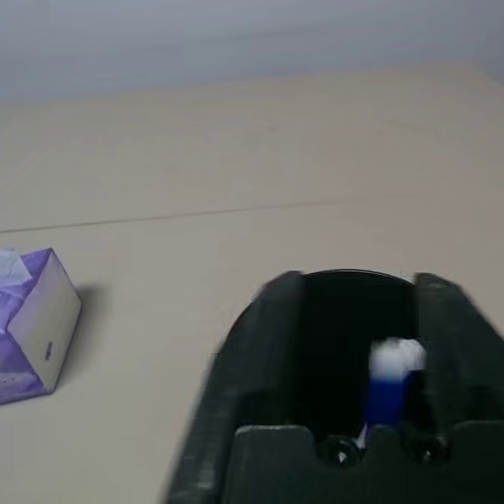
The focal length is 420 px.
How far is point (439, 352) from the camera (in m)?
0.086
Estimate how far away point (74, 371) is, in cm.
29.6
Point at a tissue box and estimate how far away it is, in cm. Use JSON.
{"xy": [19, 321], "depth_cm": 26.0}
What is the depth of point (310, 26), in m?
1.144
